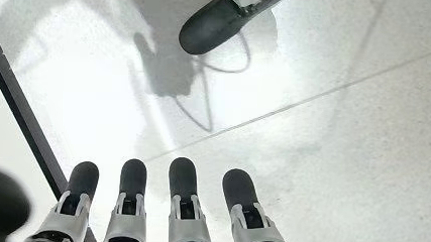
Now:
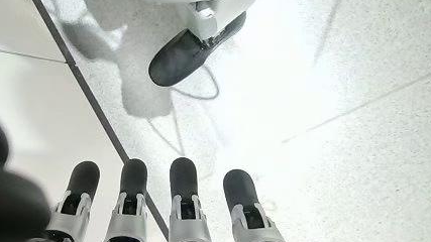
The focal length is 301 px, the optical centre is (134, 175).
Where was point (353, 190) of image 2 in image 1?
hidden
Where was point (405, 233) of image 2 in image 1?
[282, 233]
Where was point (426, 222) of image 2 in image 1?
[301, 226]
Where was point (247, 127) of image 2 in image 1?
[157, 129]
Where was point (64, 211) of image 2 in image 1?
on the gripper
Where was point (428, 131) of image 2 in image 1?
[306, 147]
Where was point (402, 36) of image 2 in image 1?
[289, 61]
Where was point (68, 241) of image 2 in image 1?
on the gripper
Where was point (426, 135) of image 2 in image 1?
[304, 151]
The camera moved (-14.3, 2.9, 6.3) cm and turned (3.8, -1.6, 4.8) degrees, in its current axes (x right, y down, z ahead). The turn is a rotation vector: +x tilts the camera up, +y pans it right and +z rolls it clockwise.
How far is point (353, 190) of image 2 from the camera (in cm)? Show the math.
Same point in image 1: hidden, so can't triangulate
Estimated depth ≈ 51.3 cm
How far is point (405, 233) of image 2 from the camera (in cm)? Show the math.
Same point in image 1: (282, 233)
Lens distortion: small
Without the rotation = (282, 233) rotated by (-3.8, 1.6, -4.8) degrees = (300, 242)
Shift in x = 300 − 405 = -105 px
Pixels from centre = 300 − 134 = 166 px
Depth = (focal length × move right − pixels from centre × move ahead) / shift = (301 × (-14.3) − 166 × 6.3) / (-105) = (-4304.3 − 1045.8) / (-105) = -5350.1 / (-105) = 51.0 cm
